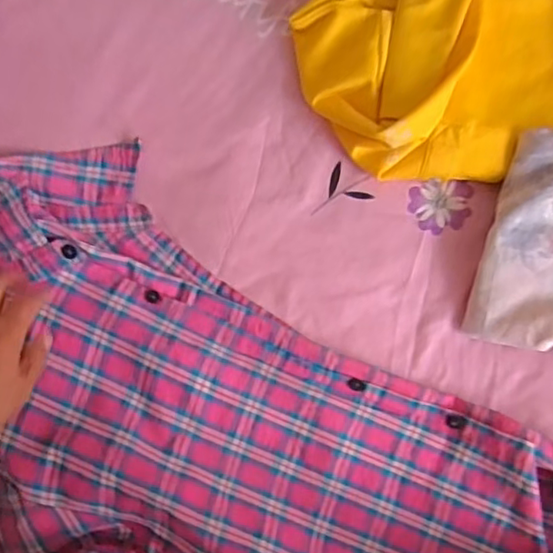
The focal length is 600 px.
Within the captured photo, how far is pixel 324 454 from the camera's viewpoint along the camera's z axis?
0.532 metres

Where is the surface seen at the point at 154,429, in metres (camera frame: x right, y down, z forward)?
(-0.109, 0.137, 0.523)

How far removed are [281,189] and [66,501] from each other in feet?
1.117

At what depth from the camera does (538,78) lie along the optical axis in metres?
0.581

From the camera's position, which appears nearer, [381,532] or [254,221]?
[381,532]

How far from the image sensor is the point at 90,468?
0.495 metres

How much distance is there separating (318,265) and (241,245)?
0.075m

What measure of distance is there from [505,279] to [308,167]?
0.686 ft

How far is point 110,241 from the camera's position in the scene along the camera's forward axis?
1.902 ft

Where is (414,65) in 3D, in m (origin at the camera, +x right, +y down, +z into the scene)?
(0.122, -0.184, 0.559)

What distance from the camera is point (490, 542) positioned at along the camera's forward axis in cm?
51.6

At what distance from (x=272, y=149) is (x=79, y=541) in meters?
0.399

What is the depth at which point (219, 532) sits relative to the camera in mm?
486

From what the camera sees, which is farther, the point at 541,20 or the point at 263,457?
the point at 541,20

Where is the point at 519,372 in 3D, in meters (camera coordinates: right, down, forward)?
(0.230, 0.092, 0.557)

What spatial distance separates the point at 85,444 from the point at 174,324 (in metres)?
0.130

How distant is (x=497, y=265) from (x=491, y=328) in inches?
2.24

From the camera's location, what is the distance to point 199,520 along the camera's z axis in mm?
487

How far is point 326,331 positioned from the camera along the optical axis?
1.848ft

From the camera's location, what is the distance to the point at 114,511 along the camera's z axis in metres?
0.507

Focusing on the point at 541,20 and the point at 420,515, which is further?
the point at 541,20
